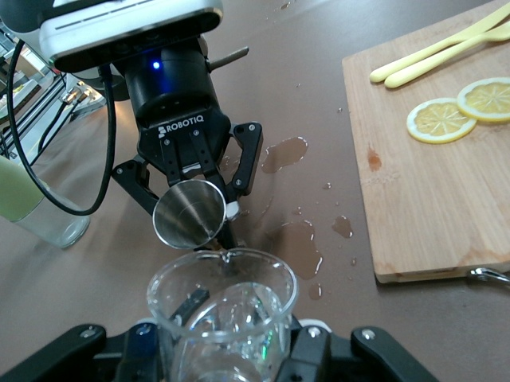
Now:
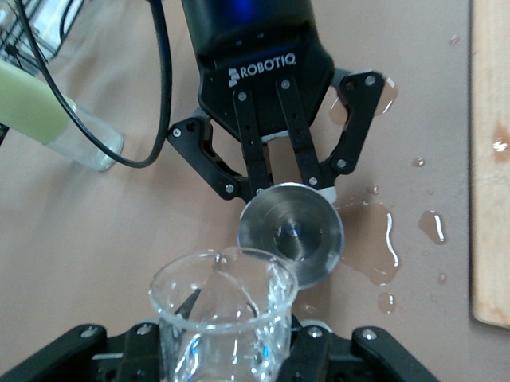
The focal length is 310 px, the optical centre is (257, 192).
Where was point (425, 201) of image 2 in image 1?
[334, 211]
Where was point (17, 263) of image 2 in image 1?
out of view
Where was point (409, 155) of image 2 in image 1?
[320, 183]
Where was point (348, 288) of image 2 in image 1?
hidden
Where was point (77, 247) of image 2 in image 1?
[31, 323]
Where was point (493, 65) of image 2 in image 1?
[361, 117]
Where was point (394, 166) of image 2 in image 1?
[310, 193]
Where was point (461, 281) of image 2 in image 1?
[367, 259]
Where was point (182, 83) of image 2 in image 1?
hidden
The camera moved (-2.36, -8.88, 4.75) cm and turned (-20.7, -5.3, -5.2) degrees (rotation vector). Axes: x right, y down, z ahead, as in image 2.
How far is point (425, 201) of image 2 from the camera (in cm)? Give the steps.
Match in image 1: (334, 211)
Lens distortion: small
Without the rotation = (334, 211) rotated by (20.7, 5.3, 5.2) degrees = (373, 104)
Parallax in y = 104 − 201 = -97 px
Pixels from centre = 104 − 192 = -88 px
Depth = (focal length × move down − pixels from centre × move ahead) / parallax = (310 × (-8.88) − (-88) × 4.75) / (-97) = (-2752.8 − (-418)) / (-97) = -2334.8 / (-97) = 24.1 cm
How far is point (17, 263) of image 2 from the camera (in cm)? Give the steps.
Match in image 1: out of view, so can't triangulate
Depth by eye ≈ 48.6 cm
